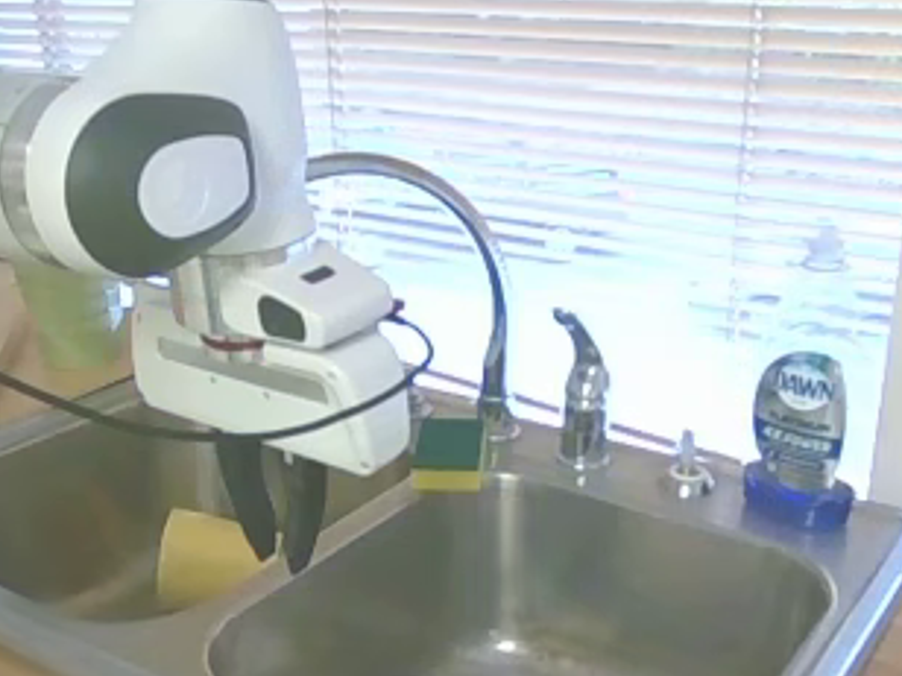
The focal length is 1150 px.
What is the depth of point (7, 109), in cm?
54.1
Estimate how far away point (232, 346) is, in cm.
65.5
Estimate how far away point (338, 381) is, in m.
0.619
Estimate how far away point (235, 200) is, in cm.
56.5
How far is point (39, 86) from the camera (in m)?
0.548
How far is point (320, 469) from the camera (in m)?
0.700
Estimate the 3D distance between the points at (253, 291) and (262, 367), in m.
0.064
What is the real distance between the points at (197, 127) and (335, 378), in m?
0.151
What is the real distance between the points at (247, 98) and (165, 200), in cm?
8.4
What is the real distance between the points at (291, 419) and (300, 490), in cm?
5.4
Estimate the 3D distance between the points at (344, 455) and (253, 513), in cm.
12.7
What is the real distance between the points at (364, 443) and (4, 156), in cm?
23.1
